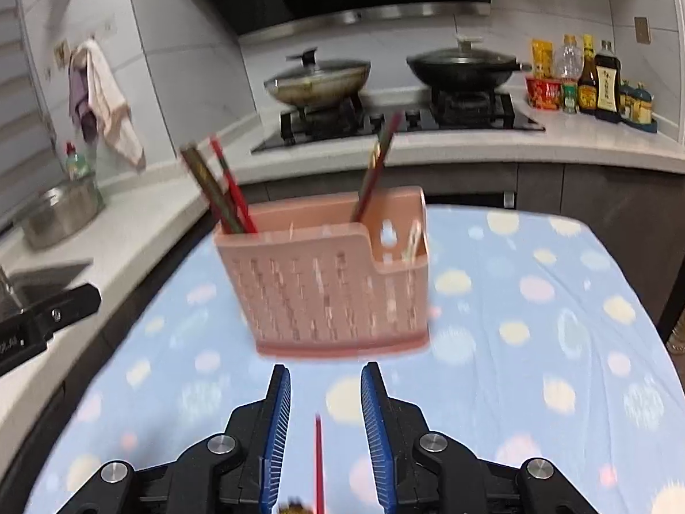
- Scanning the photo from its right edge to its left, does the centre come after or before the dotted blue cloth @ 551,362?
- After.
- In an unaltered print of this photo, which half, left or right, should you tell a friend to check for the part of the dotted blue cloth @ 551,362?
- Right.
